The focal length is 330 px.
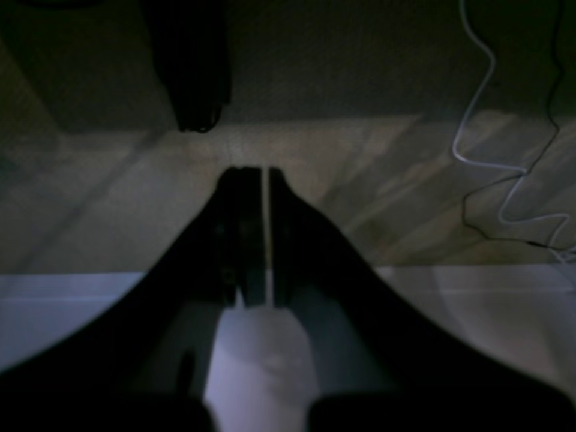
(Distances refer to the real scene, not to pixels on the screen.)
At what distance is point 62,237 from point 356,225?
0.929m

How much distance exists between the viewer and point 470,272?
1.351 m

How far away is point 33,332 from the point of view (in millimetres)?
1149

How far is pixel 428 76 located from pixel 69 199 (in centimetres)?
90.9

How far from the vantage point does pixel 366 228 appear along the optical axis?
1.054 meters

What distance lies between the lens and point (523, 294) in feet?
4.298

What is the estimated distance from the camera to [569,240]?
3.904 feet

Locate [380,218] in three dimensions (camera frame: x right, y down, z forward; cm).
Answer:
(27.4, 0.8, 101.5)

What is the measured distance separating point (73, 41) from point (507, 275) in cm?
155.9

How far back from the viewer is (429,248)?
1.176 m

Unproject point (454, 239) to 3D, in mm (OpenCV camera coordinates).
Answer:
(551, 79, 1140)

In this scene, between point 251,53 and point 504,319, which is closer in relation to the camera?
point 251,53

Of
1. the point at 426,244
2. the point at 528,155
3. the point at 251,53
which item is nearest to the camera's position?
the point at 251,53

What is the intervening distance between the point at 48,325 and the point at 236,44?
121.3 cm

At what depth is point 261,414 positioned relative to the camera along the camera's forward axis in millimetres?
1106

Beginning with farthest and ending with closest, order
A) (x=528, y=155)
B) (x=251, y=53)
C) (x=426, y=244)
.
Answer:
(x=426, y=244) > (x=528, y=155) > (x=251, y=53)

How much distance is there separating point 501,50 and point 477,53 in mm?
39

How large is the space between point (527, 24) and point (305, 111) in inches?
15.58

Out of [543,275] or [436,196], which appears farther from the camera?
[543,275]

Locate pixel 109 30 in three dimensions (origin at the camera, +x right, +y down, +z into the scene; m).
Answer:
(-0.298, -0.309, 0.525)

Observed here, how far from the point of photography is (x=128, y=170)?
78.3cm

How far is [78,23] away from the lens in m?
0.510

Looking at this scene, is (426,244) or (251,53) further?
(426,244)
